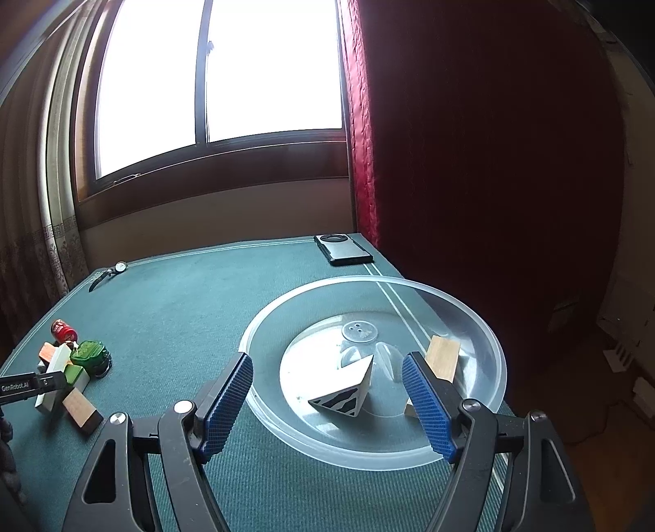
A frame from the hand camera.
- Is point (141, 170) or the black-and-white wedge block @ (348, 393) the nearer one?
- the black-and-white wedge block @ (348, 393)
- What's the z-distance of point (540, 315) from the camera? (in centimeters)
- 68.9 centimetres
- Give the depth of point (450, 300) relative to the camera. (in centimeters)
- 25.4 centimetres
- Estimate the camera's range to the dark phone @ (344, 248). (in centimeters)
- 47.6 centimetres
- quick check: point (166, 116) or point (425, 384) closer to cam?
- point (425, 384)
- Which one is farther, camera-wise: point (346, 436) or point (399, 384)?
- point (399, 384)
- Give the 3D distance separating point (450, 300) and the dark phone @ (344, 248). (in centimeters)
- 26.0 centimetres
